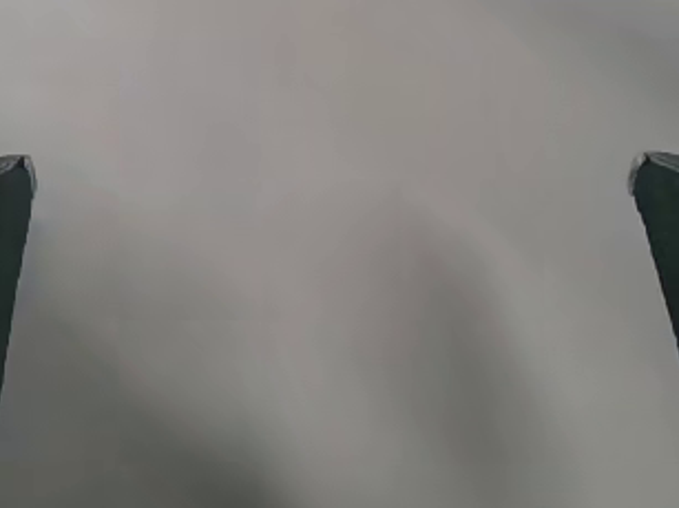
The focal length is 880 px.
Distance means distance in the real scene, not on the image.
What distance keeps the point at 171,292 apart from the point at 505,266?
55 mm

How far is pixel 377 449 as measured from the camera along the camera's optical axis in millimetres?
130

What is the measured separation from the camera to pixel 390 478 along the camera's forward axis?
0.128 metres

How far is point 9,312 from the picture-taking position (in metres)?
0.093

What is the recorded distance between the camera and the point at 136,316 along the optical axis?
0.421 feet

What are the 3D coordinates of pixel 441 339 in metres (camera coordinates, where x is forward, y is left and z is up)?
(0.140, -0.015, -0.013)

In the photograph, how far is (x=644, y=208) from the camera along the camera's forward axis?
0.342ft

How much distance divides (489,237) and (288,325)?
1.53 inches

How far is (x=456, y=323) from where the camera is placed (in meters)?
0.141

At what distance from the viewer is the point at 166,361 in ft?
0.414

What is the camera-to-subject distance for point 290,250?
0.467 ft

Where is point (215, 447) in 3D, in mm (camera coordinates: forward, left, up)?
(123, 17, -26)

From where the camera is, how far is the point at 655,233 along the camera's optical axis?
102 mm

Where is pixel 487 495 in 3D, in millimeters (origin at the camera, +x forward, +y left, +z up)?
(128, -20, -33)
